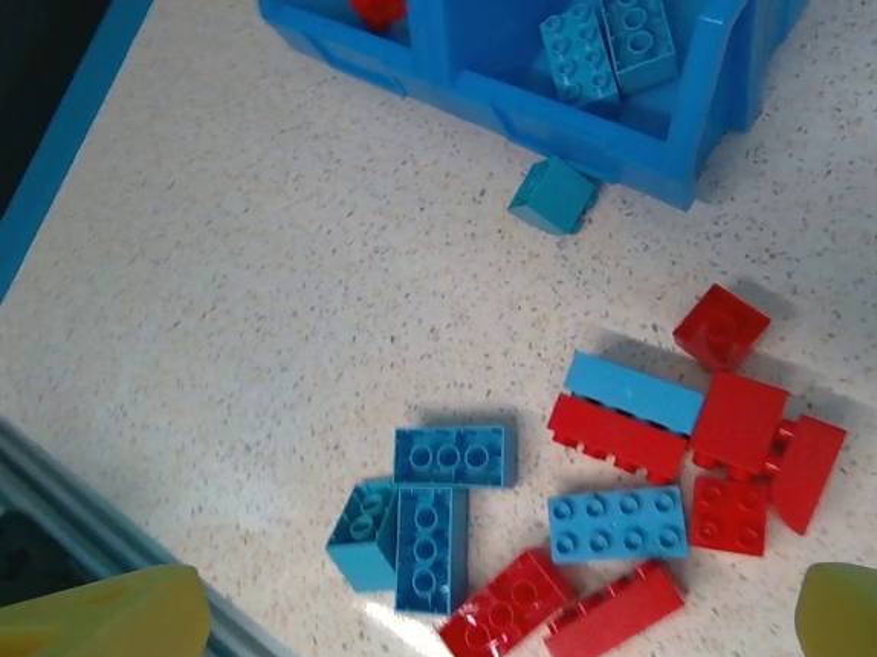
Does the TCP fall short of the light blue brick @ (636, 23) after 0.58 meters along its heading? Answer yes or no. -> No.
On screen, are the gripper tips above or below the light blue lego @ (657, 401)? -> Below.
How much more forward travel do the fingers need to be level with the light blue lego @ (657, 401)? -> 172 millimeters.
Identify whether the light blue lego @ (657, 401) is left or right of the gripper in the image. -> Right.
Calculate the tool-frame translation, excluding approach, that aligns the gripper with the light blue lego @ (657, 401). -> 74 millimeters right and 60 millimeters down.
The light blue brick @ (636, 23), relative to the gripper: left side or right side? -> Right.
